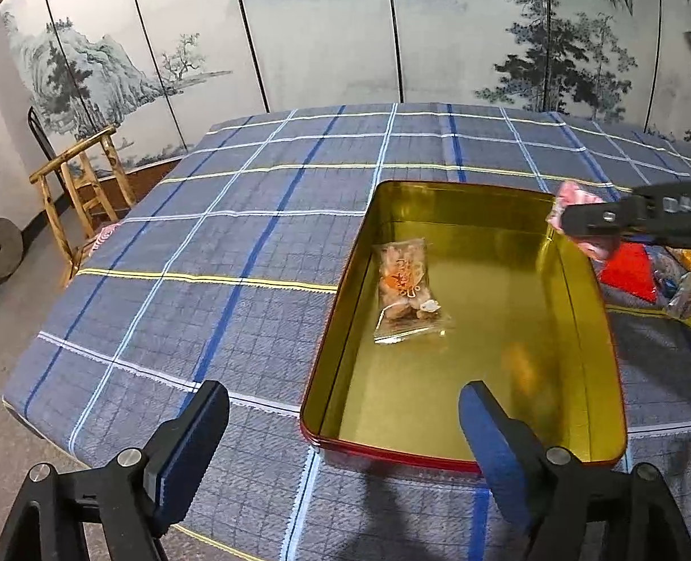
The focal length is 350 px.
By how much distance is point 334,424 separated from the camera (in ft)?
0.677

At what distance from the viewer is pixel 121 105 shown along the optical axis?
124.0 cm

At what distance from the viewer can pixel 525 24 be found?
29.80 inches

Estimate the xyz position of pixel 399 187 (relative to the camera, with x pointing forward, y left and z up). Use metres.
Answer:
(0.308, -0.049, 0.084)

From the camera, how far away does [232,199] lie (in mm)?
429

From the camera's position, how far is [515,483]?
67mm

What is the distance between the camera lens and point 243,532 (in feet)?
0.527

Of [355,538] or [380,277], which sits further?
[380,277]

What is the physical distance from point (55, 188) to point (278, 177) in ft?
9.654

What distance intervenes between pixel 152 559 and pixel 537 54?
1.273 metres

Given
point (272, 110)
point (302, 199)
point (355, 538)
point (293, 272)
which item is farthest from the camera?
point (272, 110)

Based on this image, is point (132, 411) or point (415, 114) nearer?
point (132, 411)

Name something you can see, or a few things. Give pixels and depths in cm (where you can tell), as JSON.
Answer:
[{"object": "red packet", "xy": [631, 273], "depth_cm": 23.8}, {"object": "gold tin", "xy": [588, 304], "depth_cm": 20.1}, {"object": "wooden stand", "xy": [81, 191]}]

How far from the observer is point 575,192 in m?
0.185

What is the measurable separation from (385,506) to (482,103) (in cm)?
119.3

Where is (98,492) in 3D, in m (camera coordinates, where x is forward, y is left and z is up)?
(0.055, 0.058, -0.049)

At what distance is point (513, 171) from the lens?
1.291 feet

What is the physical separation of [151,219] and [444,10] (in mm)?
1011
